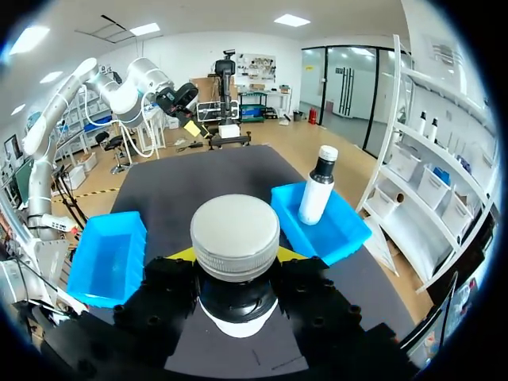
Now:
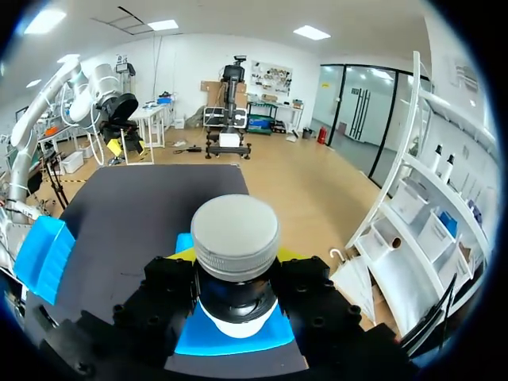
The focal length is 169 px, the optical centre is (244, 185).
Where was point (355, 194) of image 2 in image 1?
[353, 165]
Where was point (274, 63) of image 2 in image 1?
[257, 52]
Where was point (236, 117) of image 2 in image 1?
[231, 108]
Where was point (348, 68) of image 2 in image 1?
[329, 49]
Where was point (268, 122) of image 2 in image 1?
[259, 110]
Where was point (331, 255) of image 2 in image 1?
hidden
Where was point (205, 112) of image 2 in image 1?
[198, 108]
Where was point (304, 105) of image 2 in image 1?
[291, 89]
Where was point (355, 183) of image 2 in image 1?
[352, 156]
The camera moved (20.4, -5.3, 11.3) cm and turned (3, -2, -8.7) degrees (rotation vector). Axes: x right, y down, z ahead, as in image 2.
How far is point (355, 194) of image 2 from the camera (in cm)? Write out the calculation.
Match in image 1: (353, 165)
Lens distortion: too large to triangulate
Estimated depth: about 213.8 cm
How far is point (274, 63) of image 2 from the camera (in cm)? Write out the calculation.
Match in image 1: (257, 52)
Lens distortion: too large to triangulate
Estimated depth: about 334.4 cm
